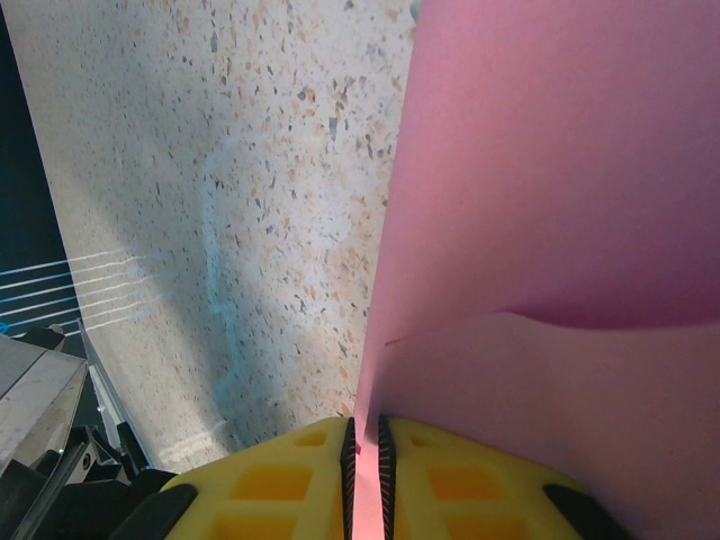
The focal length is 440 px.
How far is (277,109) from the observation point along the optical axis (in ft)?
0.329

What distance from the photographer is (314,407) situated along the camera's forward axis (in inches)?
4.89

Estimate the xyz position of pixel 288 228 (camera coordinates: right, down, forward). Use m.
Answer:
(-0.018, -0.011, 0.110)

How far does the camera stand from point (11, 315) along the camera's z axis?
0.552 m

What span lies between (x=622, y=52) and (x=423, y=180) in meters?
0.031

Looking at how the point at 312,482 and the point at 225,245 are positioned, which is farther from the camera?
the point at 225,245

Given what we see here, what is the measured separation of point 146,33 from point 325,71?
0.104m

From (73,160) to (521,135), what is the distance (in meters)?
0.365

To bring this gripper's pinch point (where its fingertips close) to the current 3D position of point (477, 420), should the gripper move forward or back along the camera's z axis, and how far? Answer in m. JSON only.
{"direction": "back", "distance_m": 0.019}

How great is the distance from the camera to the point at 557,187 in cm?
5.5

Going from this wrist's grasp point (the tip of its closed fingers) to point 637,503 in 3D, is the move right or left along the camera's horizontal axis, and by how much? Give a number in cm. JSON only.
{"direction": "right", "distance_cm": 3.5}

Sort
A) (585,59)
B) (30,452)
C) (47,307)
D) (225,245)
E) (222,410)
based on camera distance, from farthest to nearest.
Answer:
(47,307) → (222,410) → (225,245) → (30,452) → (585,59)

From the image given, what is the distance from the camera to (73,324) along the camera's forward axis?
0.596 metres

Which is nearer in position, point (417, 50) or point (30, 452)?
point (417, 50)

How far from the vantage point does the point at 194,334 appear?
0.645 feet

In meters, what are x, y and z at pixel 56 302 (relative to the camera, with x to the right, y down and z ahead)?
(-0.400, 0.036, 0.571)

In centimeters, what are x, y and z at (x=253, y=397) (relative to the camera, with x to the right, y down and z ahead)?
(-3.9, 4.4, 15.9)

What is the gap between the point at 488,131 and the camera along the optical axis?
6.0 cm

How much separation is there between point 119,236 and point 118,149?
0.225 ft

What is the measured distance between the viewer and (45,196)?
0.503 meters

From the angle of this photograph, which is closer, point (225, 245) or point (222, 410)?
point (225, 245)

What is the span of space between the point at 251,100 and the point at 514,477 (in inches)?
3.87

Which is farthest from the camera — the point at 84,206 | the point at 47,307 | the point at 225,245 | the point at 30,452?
the point at 47,307

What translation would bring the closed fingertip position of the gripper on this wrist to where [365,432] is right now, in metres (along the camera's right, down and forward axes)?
(-0.001, 0.001, 0.007)

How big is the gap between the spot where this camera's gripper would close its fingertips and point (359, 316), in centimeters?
2.6

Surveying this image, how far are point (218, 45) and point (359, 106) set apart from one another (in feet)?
0.190

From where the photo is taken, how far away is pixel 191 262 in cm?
17.4
